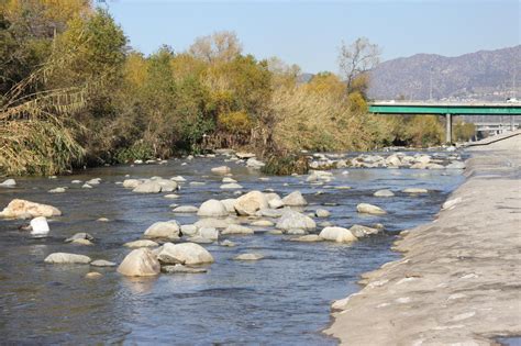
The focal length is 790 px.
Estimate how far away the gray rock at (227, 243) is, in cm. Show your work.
Endpoints: (219, 242), (235, 244)
Physical size ≈ 34.5 cm
Size in the image = √((235 - 219)² + (244 - 242)²) = 16 px
Distance from the camera = focal length × physical size / size in the image = 790 × 34.5 / 16 = 1703.4 cm
